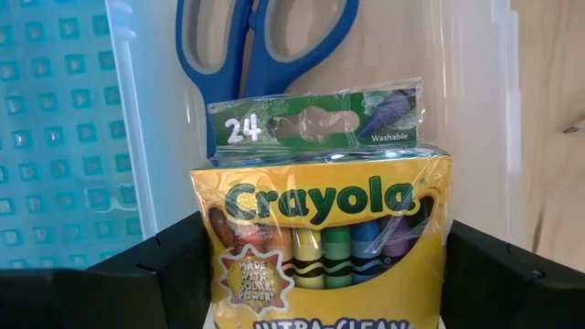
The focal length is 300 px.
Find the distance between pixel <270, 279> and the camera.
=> Roughly 8.1 centimeters.
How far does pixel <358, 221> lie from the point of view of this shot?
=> Estimated at 7.8 centimeters.
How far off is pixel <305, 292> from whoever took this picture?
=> Its depth is about 8.1 centimeters.
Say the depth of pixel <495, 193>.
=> Depth: 12.6 centimeters.
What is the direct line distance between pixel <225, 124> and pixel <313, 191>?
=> Approximately 4.0 centimeters.
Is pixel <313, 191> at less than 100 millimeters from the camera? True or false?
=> true
